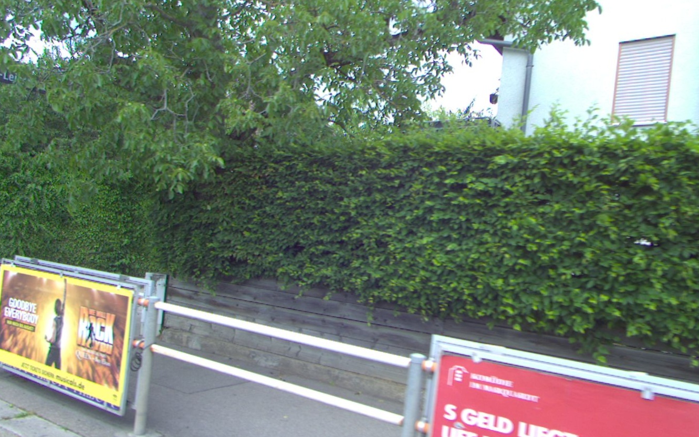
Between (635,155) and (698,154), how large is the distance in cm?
47

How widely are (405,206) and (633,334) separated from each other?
234 cm

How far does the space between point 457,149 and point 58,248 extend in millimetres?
14194

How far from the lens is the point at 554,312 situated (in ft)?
14.5

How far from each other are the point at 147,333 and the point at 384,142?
4.46m

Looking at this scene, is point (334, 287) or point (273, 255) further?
point (273, 255)

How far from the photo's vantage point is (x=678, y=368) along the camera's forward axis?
13.6 ft

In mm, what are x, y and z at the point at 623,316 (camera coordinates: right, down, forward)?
(2194, 752, 4054)

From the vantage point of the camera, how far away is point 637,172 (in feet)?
13.9

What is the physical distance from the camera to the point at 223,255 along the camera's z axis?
6.42m

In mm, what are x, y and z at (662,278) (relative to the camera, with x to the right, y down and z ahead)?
(2428, 444, 3953)

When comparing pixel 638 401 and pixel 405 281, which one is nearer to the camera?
pixel 638 401

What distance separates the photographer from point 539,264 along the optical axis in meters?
4.52

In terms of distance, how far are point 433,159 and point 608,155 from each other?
1547 mm

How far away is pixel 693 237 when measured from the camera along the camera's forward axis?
4104 mm

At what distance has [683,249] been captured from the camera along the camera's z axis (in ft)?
13.1

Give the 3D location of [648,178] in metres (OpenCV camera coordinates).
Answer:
(2.37, -0.30, 4.10)

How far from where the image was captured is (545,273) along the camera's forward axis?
4503 mm

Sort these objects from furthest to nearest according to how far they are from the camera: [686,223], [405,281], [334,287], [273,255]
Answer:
[273,255], [334,287], [405,281], [686,223]

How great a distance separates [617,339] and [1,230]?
15320 mm

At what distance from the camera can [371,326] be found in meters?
5.31

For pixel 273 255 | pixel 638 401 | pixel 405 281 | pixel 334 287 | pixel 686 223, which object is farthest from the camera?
pixel 273 255

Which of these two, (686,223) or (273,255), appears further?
(273,255)
